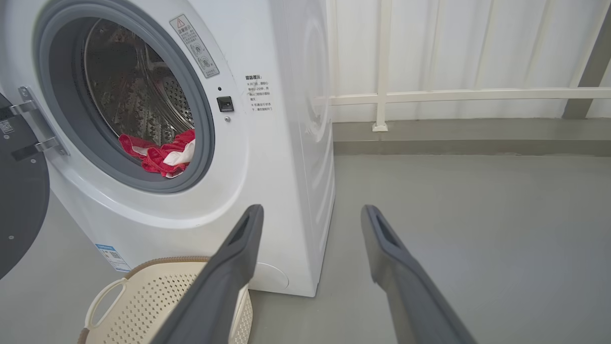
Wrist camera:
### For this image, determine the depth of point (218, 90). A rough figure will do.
0.33 m.

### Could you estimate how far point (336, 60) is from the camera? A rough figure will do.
0.95 m.

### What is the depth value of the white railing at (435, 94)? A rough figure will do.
0.95 m.

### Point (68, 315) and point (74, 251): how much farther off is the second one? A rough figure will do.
0.19 m.

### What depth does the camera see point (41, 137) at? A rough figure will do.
0.42 m.

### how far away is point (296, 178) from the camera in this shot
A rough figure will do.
0.36 m.

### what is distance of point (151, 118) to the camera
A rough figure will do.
0.63 m.

